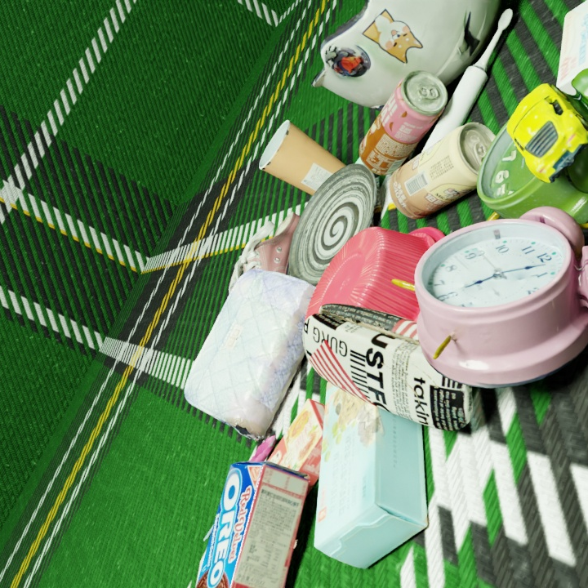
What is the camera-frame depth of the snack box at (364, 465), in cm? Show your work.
Edge pixels: (371, 404), (358, 568)
True size across the view ≈ 13.2 cm
Size in the image = √((371 - 358)² + (568 - 404)²) = 165 px
Focal length ≈ 750 px
Depth = focal length · true size / size in the image = 750 · 13.2 / 165 = 60.0 cm
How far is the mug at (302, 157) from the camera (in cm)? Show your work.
Edge pixels: (270, 139), (324, 181)
True size across the view ≈ 9.7 cm
Size in the image = √((324 - 270)² + (181 - 139)²) = 68 px
Depth = focal length · true size / size in the image = 750 · 9.7 / 68 = 107.0 cm
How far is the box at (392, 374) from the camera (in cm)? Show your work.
Edge pixels: (303, 330), (482, 411)
True size across the view ≈ 15.1 cm
Size in the image = √((482 - 303)² + (411 - 330)²) = 196 px
Depth = focal length · true size / size in the image = 750 · 15.1 / 196 = 57.8 cm
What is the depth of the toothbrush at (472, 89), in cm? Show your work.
Edge pixels: (507, 9), (432, 147)
True size across the view ≈ 17.5 cm
Size in the image = √((507 - 432)² + (147 - 9)²) = 157 px
Depth = focal length · true size / size in the image = 750 · 17.5 / 157 = 83.6 cm
